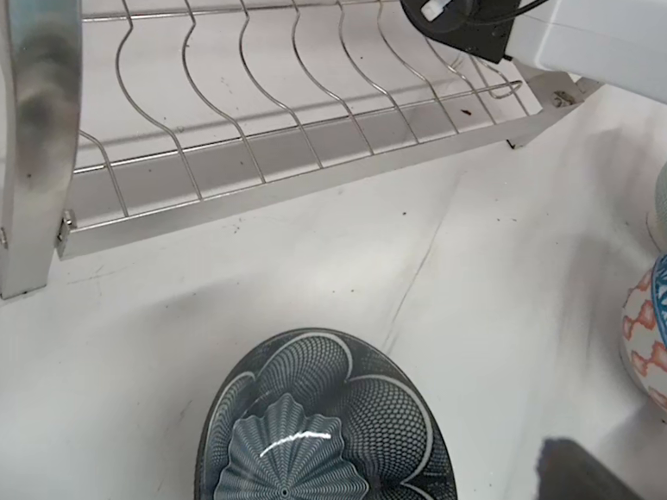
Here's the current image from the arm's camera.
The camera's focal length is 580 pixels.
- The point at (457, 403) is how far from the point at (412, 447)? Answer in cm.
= 8.8
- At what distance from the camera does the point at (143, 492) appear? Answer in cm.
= 26.5
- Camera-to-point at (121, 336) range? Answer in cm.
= 28.0
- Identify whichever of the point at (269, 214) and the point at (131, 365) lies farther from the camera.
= point at (269, 214)
